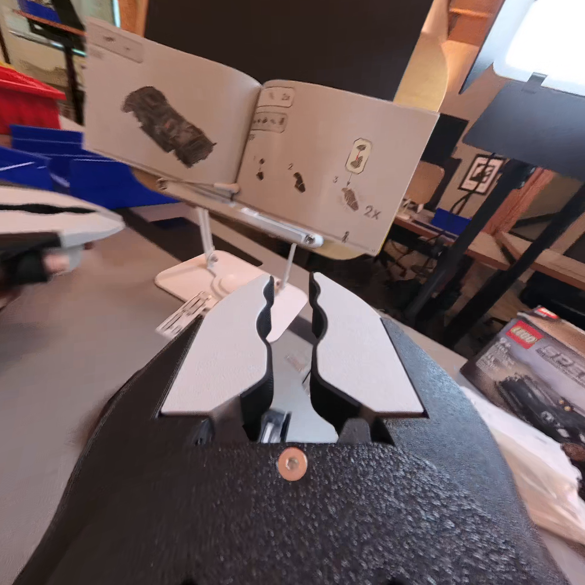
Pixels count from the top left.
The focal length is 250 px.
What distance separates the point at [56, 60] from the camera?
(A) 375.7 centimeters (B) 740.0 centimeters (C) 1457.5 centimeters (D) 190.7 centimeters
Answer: (A)
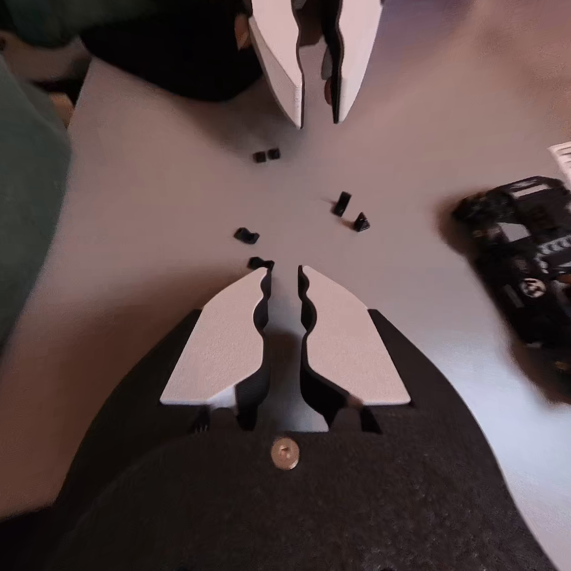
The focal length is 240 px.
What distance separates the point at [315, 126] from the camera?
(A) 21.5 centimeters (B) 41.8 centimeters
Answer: (A)
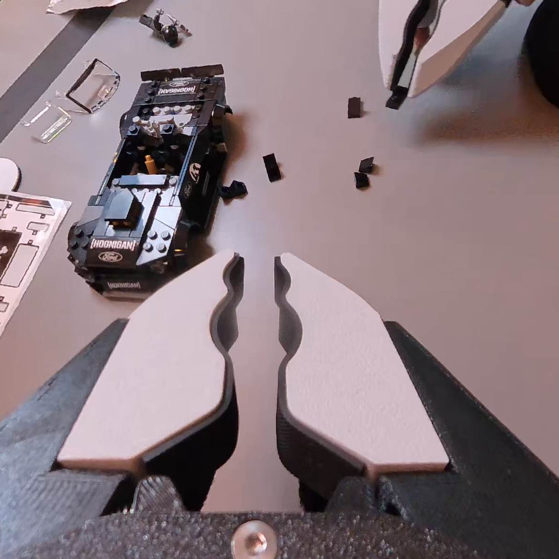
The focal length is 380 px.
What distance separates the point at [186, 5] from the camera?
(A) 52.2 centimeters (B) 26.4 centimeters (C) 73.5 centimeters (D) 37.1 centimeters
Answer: (D)
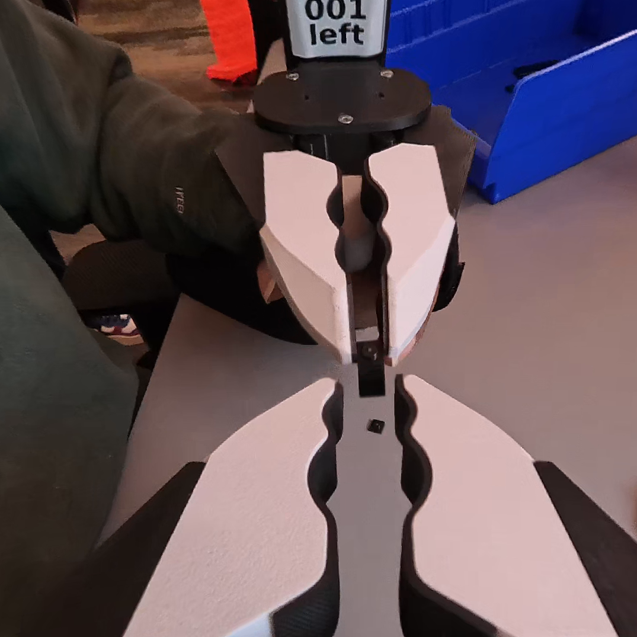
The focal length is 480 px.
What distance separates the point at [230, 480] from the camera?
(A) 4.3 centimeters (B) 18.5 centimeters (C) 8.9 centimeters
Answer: (C)
